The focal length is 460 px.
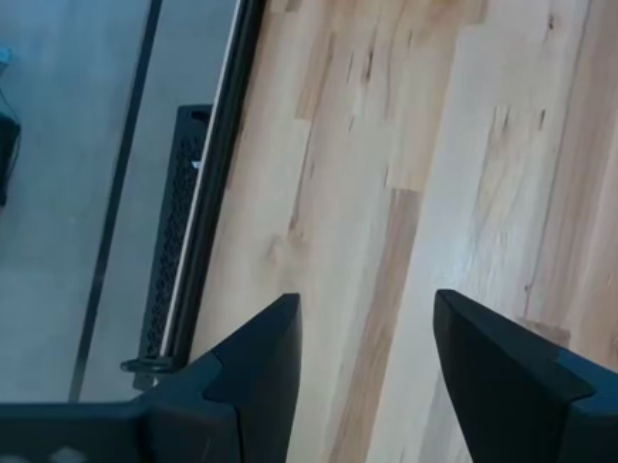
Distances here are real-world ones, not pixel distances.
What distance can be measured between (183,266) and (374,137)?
250mm

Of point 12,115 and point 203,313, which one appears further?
point 12,115

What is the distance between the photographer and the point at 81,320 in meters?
2.014

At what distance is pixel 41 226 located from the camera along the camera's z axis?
226.3 centimetres

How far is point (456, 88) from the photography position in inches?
15.39

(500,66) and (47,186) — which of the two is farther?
(47,186)

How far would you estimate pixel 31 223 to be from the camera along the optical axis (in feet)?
7.584

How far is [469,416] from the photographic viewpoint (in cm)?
8.6

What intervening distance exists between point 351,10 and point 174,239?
58.9cm

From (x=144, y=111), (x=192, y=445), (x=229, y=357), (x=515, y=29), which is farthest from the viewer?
(x=144, y=111)

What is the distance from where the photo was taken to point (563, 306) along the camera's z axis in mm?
331

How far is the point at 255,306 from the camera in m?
0.477

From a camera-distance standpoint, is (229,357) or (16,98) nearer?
(229,357)

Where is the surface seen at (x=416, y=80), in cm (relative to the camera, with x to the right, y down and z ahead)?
(9.7, -13.6, 41.1)

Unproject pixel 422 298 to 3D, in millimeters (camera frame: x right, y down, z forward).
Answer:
(96, 57, 386)

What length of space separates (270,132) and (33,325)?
7.218ft

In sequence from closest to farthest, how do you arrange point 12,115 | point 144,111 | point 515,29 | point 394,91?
point 515,29, point 394,91, point 144,111, point 12,115

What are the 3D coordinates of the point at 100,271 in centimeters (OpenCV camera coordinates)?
(-89.1, 17.4, 198.5)

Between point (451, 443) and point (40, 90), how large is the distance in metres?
2.694

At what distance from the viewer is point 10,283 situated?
2351mm

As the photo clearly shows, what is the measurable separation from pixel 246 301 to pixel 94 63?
2.126 meters

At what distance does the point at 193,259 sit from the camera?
0.508 meters

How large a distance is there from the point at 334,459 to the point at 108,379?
5.699ft
